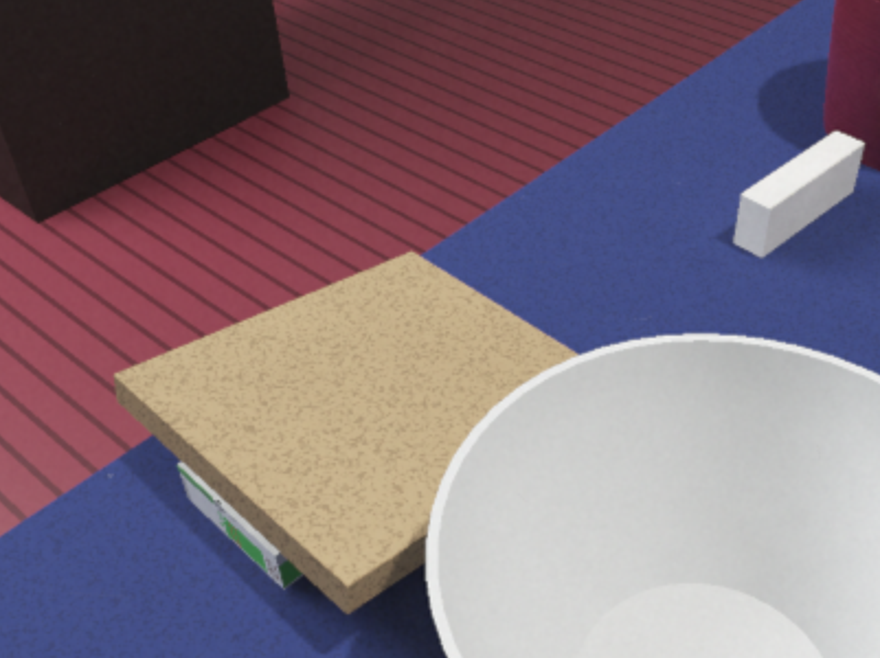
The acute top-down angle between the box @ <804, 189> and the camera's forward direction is 52°.
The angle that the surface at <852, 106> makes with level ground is 84°.
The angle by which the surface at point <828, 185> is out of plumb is 1°.
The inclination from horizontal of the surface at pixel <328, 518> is 9°.
